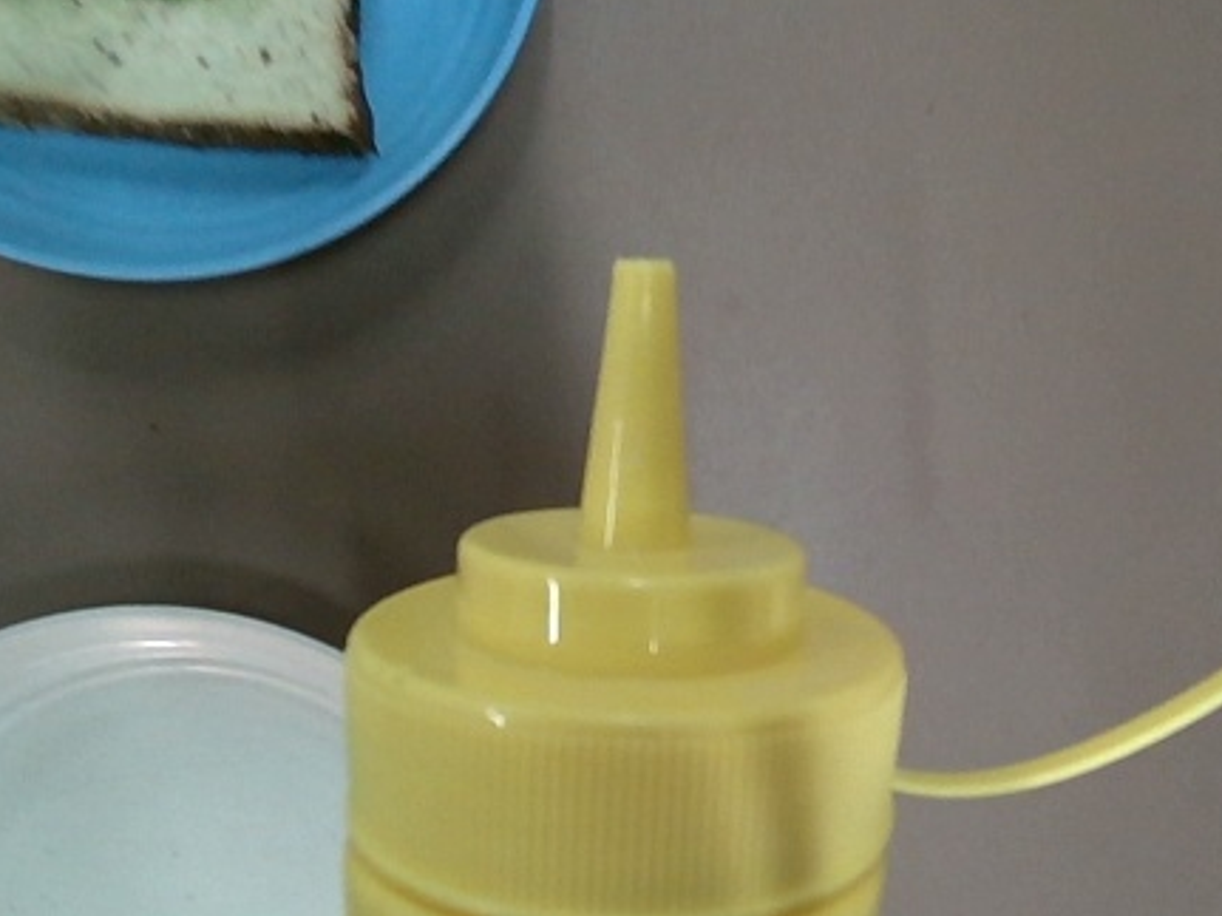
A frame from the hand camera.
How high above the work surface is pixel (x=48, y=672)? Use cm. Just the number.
1.6
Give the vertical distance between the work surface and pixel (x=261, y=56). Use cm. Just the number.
1.6
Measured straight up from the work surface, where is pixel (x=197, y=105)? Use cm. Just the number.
1.6
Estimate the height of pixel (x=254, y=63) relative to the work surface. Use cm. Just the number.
1.6
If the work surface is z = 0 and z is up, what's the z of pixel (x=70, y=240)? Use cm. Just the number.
1.5
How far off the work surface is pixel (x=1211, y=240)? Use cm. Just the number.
0.0
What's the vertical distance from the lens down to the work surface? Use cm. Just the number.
30.5
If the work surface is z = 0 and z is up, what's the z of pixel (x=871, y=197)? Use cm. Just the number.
0.0
